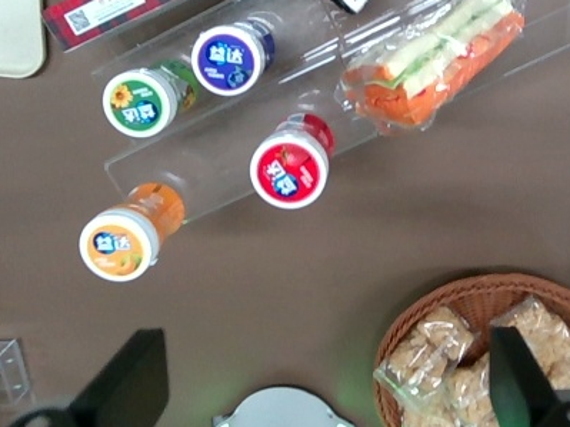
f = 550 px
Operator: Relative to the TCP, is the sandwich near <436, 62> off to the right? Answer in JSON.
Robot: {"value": true}
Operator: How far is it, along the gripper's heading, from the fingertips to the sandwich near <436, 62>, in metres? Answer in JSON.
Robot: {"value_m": 0.224}
